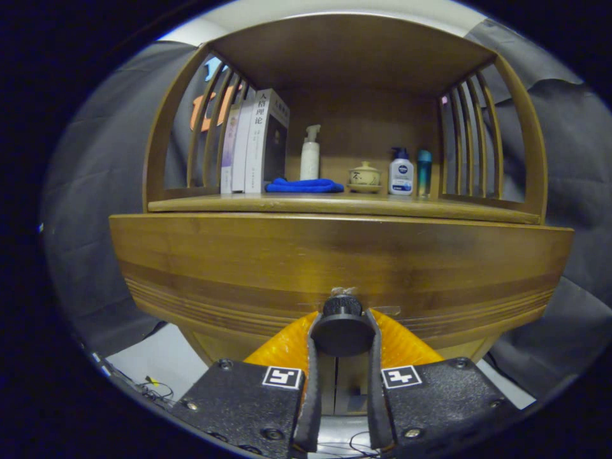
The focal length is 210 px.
Prompt: Do you see a folded blue cloth anywhere? Yes or no?
Response: Yes.

Prompt: what depth is the surface at <375, 235> at
In millimeters, please.
Response: 142 mm.

Prompt: Identify the one closer to the camera: the white-and-blue bottle or the surface at <306, 291>.
Response: The surface at <306, 291>.

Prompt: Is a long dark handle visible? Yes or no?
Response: No.

Prompt: Less than 40 mm from the camera: is that where the round dark knob is? Yes or no?
Response: No.

Prompt: Camera-to-surface at <469, 173> range, in millimeters?
Response: 321 mm.

Prompt: Where in the image do you see a white pump bottle, and how far from the camera (in millimeters)?
Response: <309, 154>, 445 mm

